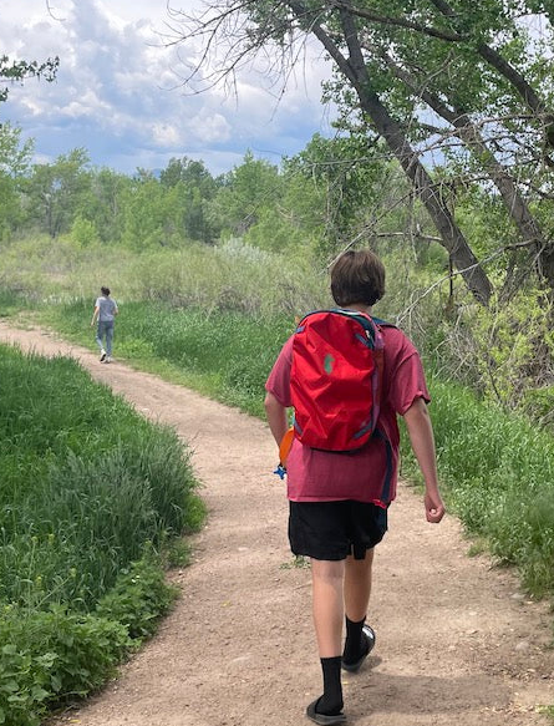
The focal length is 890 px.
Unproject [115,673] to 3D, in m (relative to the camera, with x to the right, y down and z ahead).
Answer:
(-0.80, 1.53, 4.54)

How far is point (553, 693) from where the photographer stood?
12.8 feet

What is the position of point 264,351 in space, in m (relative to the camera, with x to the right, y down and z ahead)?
(-0.20, -0.19, 14.18)

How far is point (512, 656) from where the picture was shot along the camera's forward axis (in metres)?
4.33

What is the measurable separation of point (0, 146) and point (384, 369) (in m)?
49.0

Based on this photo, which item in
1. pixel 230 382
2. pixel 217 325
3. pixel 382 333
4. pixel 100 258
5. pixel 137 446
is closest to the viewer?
pixel 382 333

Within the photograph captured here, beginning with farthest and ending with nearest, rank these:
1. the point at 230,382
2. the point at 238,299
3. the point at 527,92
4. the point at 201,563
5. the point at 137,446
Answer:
the point at 238,299
the point at 230,382
the point at 527,92
the point at 137,446
the point at 201,563

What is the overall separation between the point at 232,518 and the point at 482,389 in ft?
15.4

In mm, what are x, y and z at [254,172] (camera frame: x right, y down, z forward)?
(-1562, -13299, 61343)

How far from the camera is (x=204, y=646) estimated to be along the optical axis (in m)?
4.79

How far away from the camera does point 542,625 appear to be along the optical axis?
464cm

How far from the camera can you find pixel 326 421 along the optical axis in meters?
3.55

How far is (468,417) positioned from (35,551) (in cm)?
444

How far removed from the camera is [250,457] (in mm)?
9291

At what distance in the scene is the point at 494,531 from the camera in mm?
5749

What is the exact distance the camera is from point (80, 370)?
1267 centimetres

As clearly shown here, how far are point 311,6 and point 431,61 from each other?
6.96 ft

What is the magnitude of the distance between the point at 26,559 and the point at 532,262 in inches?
307

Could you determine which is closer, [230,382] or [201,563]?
[201,563]

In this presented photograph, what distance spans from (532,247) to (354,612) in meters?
8.08

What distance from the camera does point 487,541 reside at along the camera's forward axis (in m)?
5.86

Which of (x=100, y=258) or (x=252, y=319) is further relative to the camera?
(x=100, y=258)

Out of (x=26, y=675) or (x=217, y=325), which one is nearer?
(x=26, y=675)
